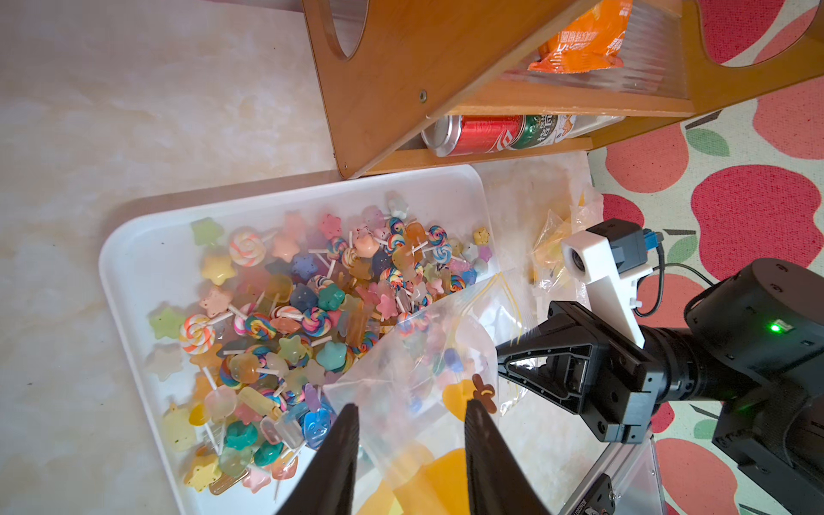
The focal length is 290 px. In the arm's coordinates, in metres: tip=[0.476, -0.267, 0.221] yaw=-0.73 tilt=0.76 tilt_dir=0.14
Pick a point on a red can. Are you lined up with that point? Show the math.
Red can: at (459, 134)
Going straight down, the gripper lands at: (303, 336)
Gap right in the image ≈ 0.139 m
Gap up in the image ≈ 0.175 m
Image right, in the arm's axes = (cos(yaw), sin(yaw)) = (cos(-0.73), sin(-0.73)) = (0.745, -0.667)
Image up, in the arm's axes = (-sin(yaw), cos(yaw)) = (0.667, 0.745)
Move = gap right · image right + gap up · image up = 0.139 · (0.745, -0.667) + 0.175 · (0.667, 0.745) = (0.220, 0.038) m
New position = tip + move = (0.476, -0.267) + (0.220, 0.038) = (0.696, -0.229) m
Length of the move = √(0.220² + 0.038²) = 0.223 m
Lined up (within 0.02 m)? 0.223 ≥ 0.02, so no
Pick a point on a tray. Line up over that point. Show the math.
Tray: at (150, 254)
Going straight down, the gripper lands at: (303, 336)
Gap right in the image ≈ -0.104 m
Gap up in the image ≈ 0.060 m
Image right, in the arm's axes = (cos(yaw), sin(yaw)) = (cos(-0.73), sin(-0.73)) = (0.745, -0.667)
Image up, in the arm's axes = (-sin(yaw), cos(yaw)) = (0.667, 0.745)
Move = gap right · image right + gap up · image up = -0.104 · (0.745, -0.667) + 0.060 · (0.667, 0.745) = (-0.037, 0.114) m
New position = tip + move = (0.476, -0.267) + (-0.037, 0.114) = (0.439, -0.153) m
Length of the move = √((-0.037)² + 0.114²) = 0.120 m
Lined up already (within 0.02 m)? 0.120 ≥ 0.02, so no
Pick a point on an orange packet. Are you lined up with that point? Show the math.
Orange packet: at (585, 47)
Going straight down, the gripper lands at: (303, 336)
Gap right in the image ≈ 0.184 m
Gap up in the image ≈ 0.214 m
Image right, in the arm's axes = (cos(yaw), sin(yaw)) = (cos(-0.73), sin(-0.73)) = (0.745, -0.667)
Image up, in the arm's axes = (-sin(yaw), cos(yaw)) = (0.667, 0.745)
Move = gap right · image right + gap up · image up = 0.184 · (0.745, -0.667) + 0.214 · (0.667, 0.745) = (0.280, 0.037) m
New position = tip + move = (0.476, -0.267) + (0.280, 0.037) = (0.756, -0.230) m
Length of the move = √(0.280² + 0.037²) = 0.282 m
Lined up (within 0.02 m)? 0.282 ≥ 0.02, so no
